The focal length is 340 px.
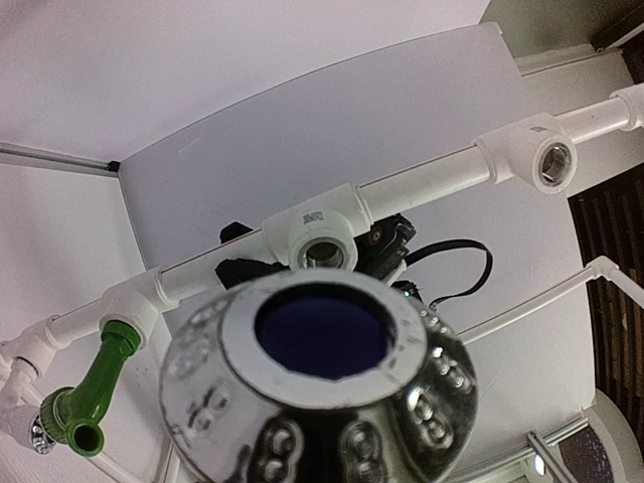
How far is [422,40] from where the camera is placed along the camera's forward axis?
65.7cm

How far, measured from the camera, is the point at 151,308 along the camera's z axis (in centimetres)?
24.1

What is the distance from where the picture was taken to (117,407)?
0.465 metres

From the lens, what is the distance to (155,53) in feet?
1.404

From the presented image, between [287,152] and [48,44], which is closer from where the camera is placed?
[48,44]

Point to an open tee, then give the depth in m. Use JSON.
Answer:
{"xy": [320, 242], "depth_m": 0.194}

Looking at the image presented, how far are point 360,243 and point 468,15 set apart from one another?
681 mm

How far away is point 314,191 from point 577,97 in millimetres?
1313

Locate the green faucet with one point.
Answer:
(96, 397)

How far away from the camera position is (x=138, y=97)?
51.8 centimetres

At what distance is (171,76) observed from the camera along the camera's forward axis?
0.508 meters

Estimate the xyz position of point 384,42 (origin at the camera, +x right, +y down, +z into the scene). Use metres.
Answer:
(0.155, -0.415, 0.650)

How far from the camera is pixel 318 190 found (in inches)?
27.45

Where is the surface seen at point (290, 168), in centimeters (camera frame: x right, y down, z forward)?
(-4.7, -13.8, 70.1)

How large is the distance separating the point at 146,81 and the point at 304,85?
33.7 centimetres

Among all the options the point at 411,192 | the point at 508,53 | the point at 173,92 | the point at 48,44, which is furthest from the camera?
the point at 508,53

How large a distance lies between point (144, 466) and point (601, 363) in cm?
298.7

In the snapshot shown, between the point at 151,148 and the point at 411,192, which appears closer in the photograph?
the point at 411,192

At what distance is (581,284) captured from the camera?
0.597 meters
